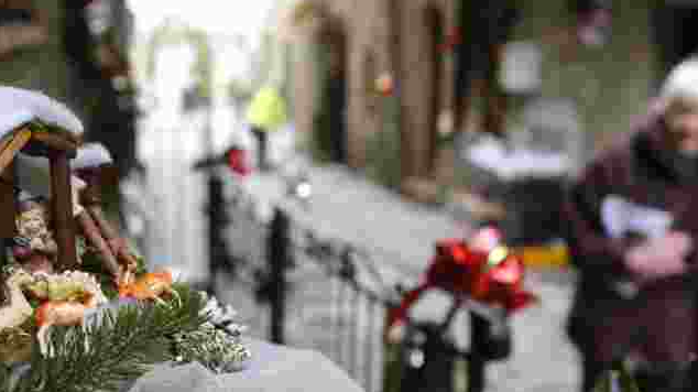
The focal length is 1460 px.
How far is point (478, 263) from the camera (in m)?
2.484
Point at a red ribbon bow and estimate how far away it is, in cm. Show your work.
Position in the image: (472, 274)
Opposite edges: (390, 311), (523, 265)
Apparent size = sqrt((523 - 390)^2 + (311 - 265)^2) = 141 px
True size: about 24.0 cm
Depth = focal length * true size / apparent size = 1460 * 24.0 / 141 = 248.5 cm
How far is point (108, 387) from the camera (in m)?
1.610
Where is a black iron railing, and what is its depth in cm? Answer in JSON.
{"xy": [351, 325], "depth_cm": 284.0}
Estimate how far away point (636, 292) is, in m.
3.700
